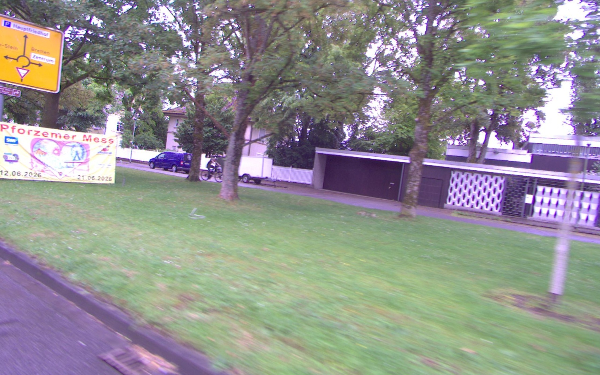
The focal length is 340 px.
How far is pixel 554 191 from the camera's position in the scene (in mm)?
21221

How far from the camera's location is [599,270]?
270 inches

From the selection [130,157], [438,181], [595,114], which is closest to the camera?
[595,114]

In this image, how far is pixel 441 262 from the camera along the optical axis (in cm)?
612

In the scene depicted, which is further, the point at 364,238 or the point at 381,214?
the point at 381,214

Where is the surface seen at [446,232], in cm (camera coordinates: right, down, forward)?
(428, 126, 982)

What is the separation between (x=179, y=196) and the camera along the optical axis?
35.9 feet

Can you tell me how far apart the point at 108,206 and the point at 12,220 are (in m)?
2.21

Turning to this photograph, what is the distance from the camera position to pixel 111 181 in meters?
12.9

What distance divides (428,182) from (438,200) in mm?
1472

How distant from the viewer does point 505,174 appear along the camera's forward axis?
22.4 meters

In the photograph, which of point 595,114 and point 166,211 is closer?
point 595,114

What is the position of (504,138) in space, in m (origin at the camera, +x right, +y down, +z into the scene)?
(17.01, -3.91, 28.00)

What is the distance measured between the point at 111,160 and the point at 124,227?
25.3 ft

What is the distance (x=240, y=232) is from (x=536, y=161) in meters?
28.0

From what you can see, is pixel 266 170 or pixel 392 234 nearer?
pixel 392 234

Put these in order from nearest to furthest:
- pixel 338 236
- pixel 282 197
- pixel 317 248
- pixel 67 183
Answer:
pixel 317 248 → pixel 338 236 → pixel 67 183 → pixel 282 197

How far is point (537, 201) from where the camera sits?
21.6 meters

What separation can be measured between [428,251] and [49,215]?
7.69 m

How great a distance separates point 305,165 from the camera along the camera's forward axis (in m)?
29.9

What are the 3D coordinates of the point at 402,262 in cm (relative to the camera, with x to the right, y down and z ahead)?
(176, 124, 576)

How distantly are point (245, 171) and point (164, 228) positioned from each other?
19919 mm

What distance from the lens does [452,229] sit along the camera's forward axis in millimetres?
10597
